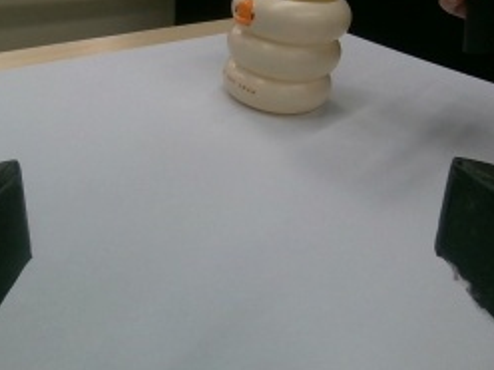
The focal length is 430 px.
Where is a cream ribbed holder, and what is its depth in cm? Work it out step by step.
Location: (287, 30)
Edges: (227, 40), (340, 54)
Apparent size = √((340 − 227)² + (54 − 40)²) = 114 px
True size ≈ 9.7 cm
Depth = focal length × true size ÷ apparent size = 430 × 9.7 ÷ 114 = 36.6 cm
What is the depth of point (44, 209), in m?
0.253
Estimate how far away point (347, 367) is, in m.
0.187
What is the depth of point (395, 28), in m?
0.990
